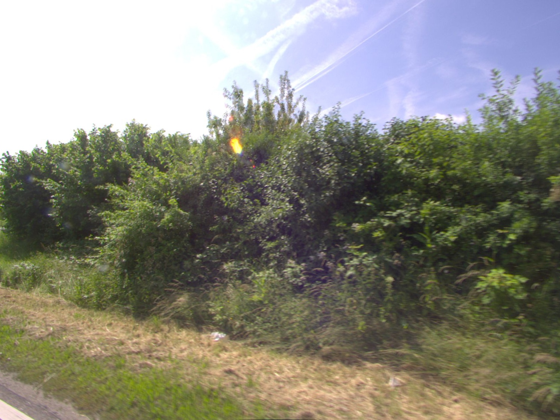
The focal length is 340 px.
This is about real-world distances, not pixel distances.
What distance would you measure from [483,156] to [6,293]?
35.4 feet

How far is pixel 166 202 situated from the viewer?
8.43m

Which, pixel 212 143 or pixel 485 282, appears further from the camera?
pixel 212 143

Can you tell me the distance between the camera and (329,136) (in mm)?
6807

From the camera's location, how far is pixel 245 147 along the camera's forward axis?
29.6 ft

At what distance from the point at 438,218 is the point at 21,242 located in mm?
19157

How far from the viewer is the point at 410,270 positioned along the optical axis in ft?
17.7

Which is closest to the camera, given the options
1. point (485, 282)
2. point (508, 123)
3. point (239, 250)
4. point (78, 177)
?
point (485, 282)

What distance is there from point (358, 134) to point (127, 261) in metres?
5.67

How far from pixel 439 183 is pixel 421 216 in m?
0.61

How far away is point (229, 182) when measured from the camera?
8324 millimetres

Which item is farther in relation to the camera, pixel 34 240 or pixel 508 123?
pixel 34 240

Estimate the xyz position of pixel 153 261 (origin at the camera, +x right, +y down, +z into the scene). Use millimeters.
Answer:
(-2694, 1046, 7251)

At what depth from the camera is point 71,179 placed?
1290 cm

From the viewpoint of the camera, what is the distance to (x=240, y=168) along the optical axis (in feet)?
28.7

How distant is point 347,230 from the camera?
570 centimetres

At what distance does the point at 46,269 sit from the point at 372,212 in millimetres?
9440

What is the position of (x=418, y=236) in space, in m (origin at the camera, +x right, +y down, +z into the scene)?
(2.17, 0.40, 5.41)

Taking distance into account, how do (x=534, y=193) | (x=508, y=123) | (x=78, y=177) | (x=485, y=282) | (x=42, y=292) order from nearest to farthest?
(x=485, y=282) < (x=534, y=193) < (x=508, y=123) < (x=42, y=292) < (x=78, y=177)

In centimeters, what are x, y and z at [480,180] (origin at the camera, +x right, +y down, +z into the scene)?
(302, -43, 522)

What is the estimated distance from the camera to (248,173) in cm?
949

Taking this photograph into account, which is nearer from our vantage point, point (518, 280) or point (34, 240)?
point (518, 280)

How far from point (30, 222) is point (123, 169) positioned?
6.53m
